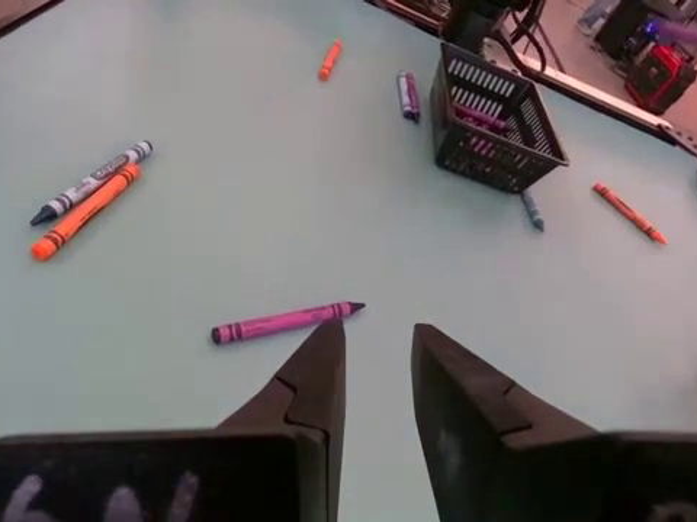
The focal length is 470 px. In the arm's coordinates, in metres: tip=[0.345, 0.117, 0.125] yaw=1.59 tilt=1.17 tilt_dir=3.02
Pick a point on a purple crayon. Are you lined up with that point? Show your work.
Purple crayon: pixel (283, 321)
Going straight down, the gripper lands at: (274, 512)
Offset right in the picture ≈ -0.006 m
Offset up in the picture ≈ 0.090 m
Picture right, in the arm's axes = (cos(yaw), sin(yaw)) = (cos(1.59), sin(1.59)) = (-0.019, 1.000)
Picture up, in the arm's axes = (-sin(yaw), cos(yaw)) = (-1.000, -0.019)
Move = offset right × picture right + offset up × picture up = -0.006 × (-0.019, 1.000) + 0.090 × (-1.000, -0.019) = (-0.090, -0.008) m
New position = tip + move = (0.345, 0.117) + (-0.090, -0.008) = (0.255, 0.109) m
Length of the move = √((-0.090)² + (-0.008)²) = 0.090 m
Lined up (within 0.02 m)? 0.090 ≥ 0.02, so no
